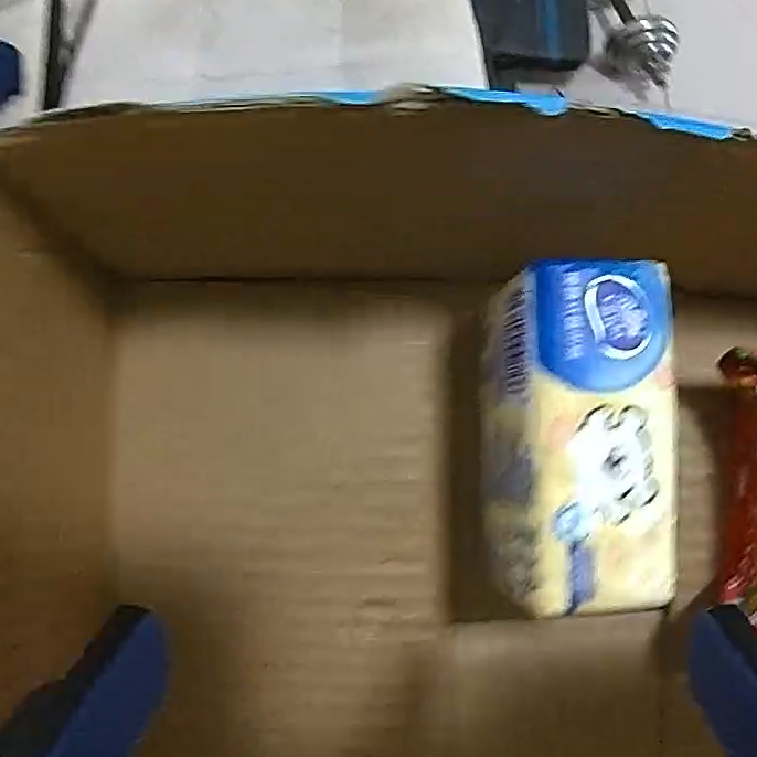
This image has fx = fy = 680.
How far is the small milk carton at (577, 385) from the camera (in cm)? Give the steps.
Real size ≈ 8.9 cm
Opposite edges: (576, 260), (581, 611)
Size in pixels = √((581 - 576)² + (611 - 260)²) = 351 px
Depth = focal length × real size / size in pixels = 680 × 8.9 / 351 = 17.2 cm
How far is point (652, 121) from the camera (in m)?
0.124
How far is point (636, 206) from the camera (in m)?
0.162
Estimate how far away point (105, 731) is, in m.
0.087
